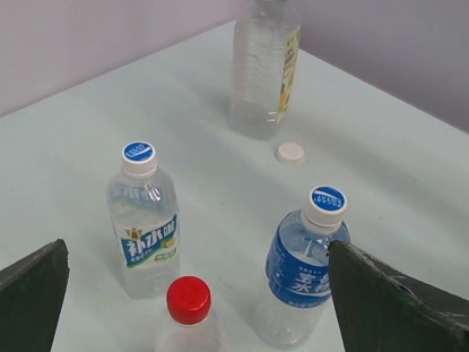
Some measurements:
Q1. If this photo were mirrored left-to-right, would the white cap located at column 139, row 163 appear on the right or left of the bottle located at column 291, row 305?
Options: left | right
A1. right

Q2. Interpolating halfway from the white cap located at column 139, row 163 toward the bottle located at column 291, row 305, is the new point to the left or right of where you started?
Options: left | right
A2. right

